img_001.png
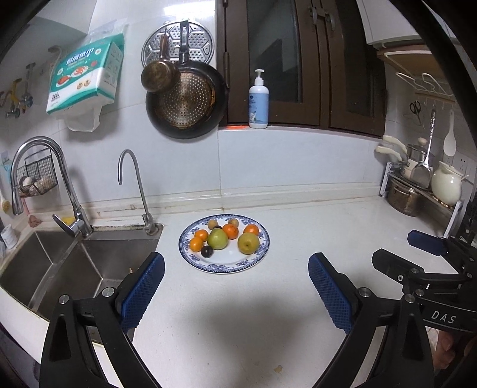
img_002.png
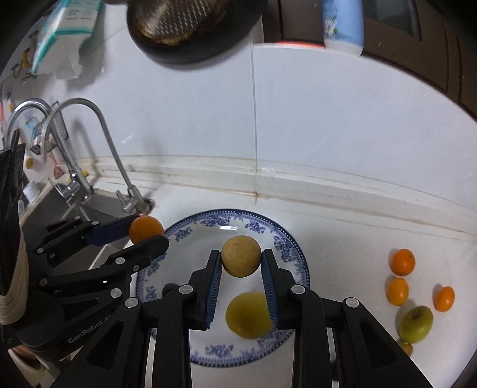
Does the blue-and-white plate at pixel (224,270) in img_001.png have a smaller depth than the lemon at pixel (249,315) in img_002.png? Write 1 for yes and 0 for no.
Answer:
0
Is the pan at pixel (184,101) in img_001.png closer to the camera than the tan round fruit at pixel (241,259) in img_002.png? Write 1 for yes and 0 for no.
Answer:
0
